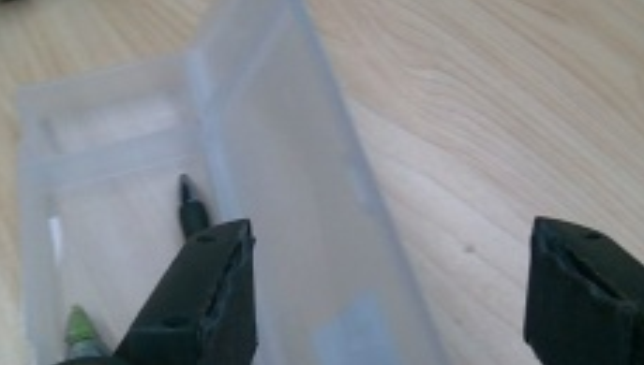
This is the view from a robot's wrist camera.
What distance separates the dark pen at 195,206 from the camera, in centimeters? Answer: 23.6cm or so.
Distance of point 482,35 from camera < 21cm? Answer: No.
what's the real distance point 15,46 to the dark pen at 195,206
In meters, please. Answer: Around 0.140m.
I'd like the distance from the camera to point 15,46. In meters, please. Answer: About 0.302m from the camera.
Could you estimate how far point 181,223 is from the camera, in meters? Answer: It's roughly 0.236m from the lens.
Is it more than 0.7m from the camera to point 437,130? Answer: No.
